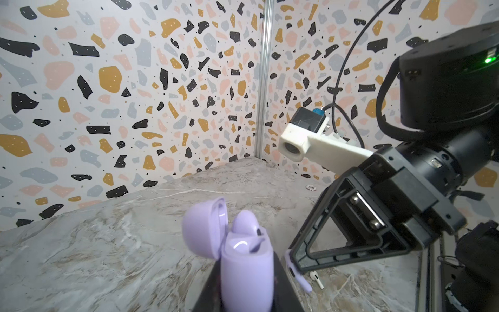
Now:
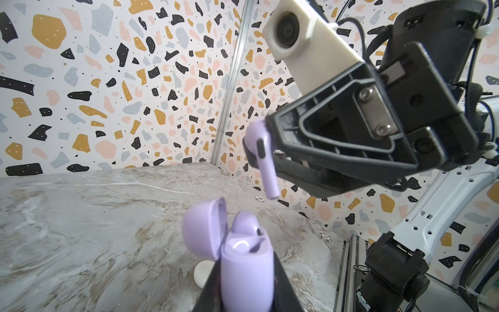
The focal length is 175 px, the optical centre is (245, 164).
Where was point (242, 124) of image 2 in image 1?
[281, 112]
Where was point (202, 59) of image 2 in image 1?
[231, 56]
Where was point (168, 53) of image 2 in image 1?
[200, 63]
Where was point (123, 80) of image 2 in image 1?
[168, 101]
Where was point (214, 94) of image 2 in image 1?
[248, 88]
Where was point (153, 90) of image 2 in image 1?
[194, 101]
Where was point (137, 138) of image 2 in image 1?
[188, 148]
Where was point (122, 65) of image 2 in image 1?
[165, 87]
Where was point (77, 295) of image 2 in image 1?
[170, 295]
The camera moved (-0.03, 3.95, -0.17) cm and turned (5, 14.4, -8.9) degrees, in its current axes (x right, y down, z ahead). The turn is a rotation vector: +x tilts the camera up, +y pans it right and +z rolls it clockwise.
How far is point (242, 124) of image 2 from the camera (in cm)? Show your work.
Same point in image 1: (281, 112)
Lens distortion: small
With the camera's turn undone = (281, 112) rotated by (-5, -14.4, 8.9) degrees = (242, 132)
Shift in y = 132 - 124 = 8 px, too small to triangulate
Depth ~ 90.8 cm
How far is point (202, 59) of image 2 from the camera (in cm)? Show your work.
Same point in image 1: (231, 56)
Lens distortion: small, but non-square pixels can throw off triangulation
Depth ~ 73.4 cm
